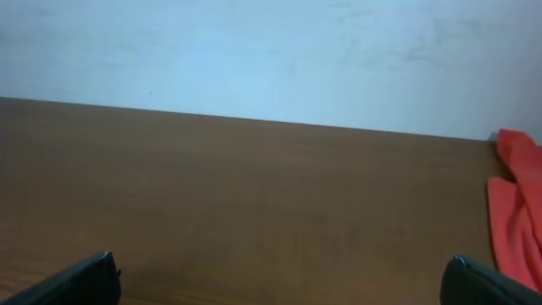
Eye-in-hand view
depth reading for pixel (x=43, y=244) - 14 in
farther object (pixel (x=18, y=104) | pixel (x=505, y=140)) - pixel (x=18, y=104)
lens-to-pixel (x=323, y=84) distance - 23 in
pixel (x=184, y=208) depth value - 16 in
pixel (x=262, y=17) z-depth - 22 in
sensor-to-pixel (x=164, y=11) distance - 23 in
